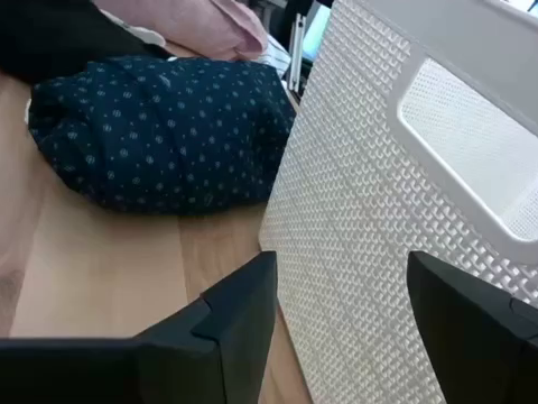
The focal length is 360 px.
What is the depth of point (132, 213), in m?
0.234
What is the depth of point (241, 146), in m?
0.267
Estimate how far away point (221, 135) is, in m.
0.255
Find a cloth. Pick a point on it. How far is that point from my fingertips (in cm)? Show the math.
Where the fingertips would meet: pixel (339, 268), depth ≈ 11.0 cm
Cloth: pixel (159, 132), depth ≈ 22.8 cm
Forward = object depth - fingertip depth = 22.8 - 11.0 = 11.8 cm
Right of the fingertips ≈ -10.2 cm
Down from the fingertips ≈ -6.4 cm
Total distance = √(forward² + right² + down²) = √(11.8² + (-10.2)² + (-6.4)²) = 16.9 cm
